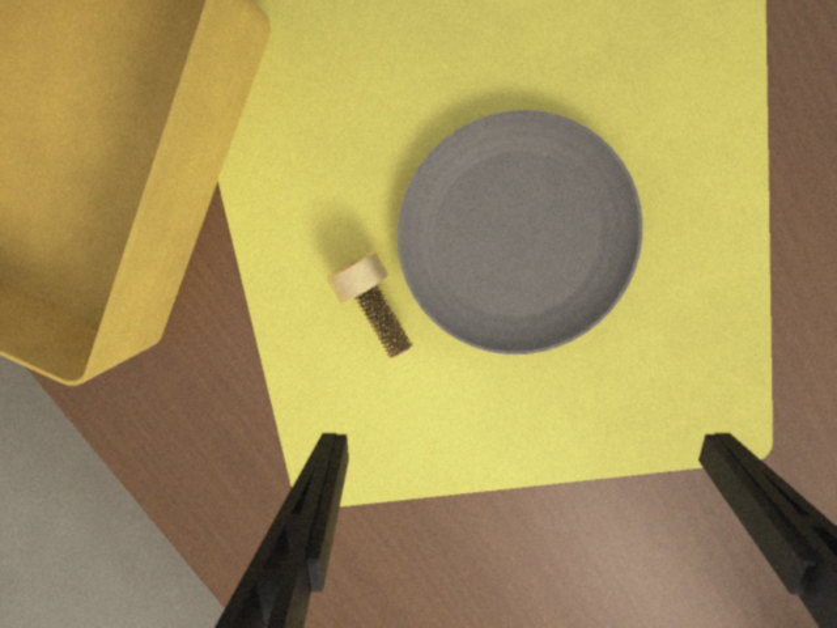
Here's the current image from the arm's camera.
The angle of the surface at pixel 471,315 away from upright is 67°.
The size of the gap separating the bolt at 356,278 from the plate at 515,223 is 0.4in.
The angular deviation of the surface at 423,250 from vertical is 66°.
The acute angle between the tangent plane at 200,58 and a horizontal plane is 90°.
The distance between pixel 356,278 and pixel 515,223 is 4.5in.
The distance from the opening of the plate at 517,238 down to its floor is 0.5in.
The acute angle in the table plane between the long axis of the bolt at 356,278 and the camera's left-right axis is 61°.
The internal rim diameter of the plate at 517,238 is 6.1in.
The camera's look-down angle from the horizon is 76°.
